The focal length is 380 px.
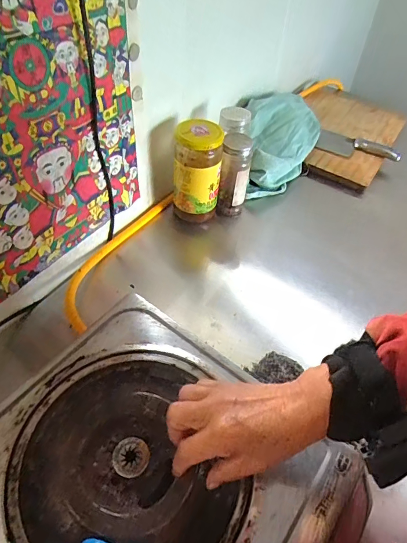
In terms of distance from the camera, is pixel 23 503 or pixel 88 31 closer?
pixel 23 503

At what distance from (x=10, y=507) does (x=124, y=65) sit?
0.53 meters

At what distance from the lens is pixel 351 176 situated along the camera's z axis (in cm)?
88.0

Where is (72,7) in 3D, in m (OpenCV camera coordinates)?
(-0.147, -0.296, 0.427)

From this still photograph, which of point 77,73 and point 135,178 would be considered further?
point 135,178

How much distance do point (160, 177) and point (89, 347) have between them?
39.8cm

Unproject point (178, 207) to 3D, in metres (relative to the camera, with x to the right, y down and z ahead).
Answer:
(-0.048, -0.120, 0.718)

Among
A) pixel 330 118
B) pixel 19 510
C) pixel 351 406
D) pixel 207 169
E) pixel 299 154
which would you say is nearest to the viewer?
pixel 351 406

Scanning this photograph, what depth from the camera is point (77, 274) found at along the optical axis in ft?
1.97

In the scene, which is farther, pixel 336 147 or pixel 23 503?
pixel 336 147

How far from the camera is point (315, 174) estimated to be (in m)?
0.89

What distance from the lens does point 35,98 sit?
1.439 ft

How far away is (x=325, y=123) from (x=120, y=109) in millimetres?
722

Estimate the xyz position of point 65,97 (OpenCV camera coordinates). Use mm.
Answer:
(-170, -215, 468)

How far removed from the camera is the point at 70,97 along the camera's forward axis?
475 millimetres

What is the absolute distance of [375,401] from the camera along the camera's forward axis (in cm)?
29.6

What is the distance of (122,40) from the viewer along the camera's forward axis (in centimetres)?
51.1

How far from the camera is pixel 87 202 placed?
1.949ft

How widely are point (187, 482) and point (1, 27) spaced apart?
1.568ft

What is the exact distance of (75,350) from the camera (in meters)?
0.43

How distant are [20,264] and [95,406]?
0.796 ft

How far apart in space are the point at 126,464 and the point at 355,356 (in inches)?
9.09

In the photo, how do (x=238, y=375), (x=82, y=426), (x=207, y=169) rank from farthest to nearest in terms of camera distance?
(x=207, y=169) → (x=238, y=375) → (x=82, y=426)
